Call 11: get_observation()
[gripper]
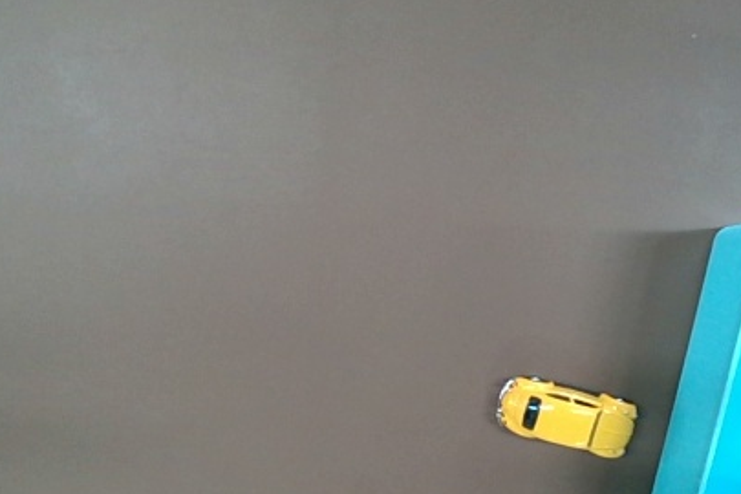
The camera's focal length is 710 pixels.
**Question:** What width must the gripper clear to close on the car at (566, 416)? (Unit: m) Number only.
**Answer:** 0.045

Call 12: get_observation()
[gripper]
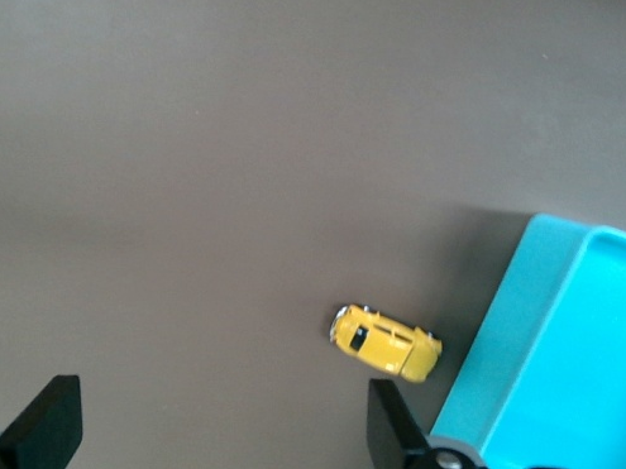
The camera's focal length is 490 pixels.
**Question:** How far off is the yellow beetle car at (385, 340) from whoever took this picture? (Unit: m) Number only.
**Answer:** 0.458

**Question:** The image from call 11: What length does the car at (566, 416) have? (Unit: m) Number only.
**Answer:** 0.108

